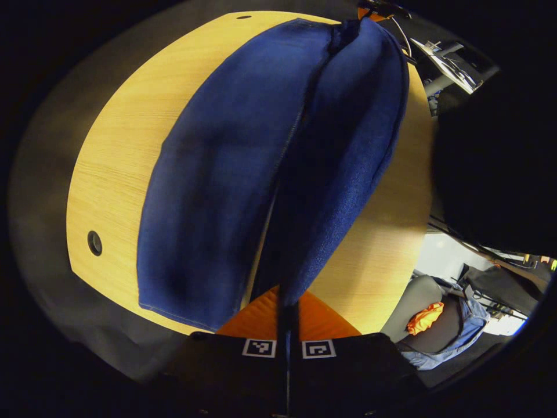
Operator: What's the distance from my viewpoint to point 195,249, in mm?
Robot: Close to 205 millimeters.
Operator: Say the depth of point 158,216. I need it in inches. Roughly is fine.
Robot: About 8 inches from the camera.
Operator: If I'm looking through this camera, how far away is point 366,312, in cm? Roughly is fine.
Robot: 23 centimeters, roughly.
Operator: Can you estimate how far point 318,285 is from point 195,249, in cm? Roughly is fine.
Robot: They're about 17 centimeters apart.
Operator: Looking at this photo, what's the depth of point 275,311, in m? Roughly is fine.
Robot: 0.10 meters, roughly.
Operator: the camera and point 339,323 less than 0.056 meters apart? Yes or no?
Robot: No.
